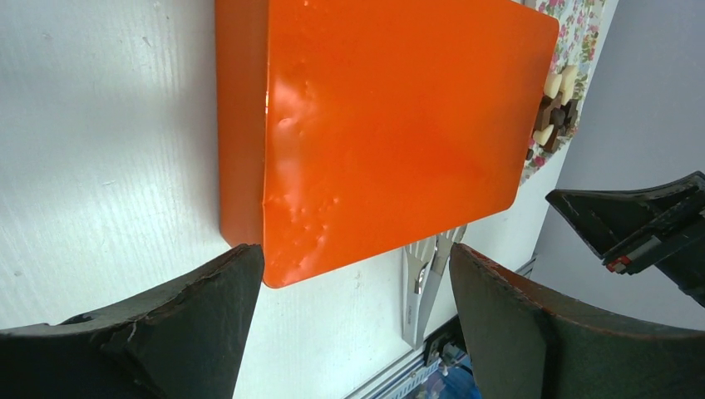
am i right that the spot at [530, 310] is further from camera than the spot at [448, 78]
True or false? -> False.
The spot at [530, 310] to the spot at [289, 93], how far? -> Roughly 0.153 m in a straight line.
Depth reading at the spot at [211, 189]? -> Roughly 0.249 m.
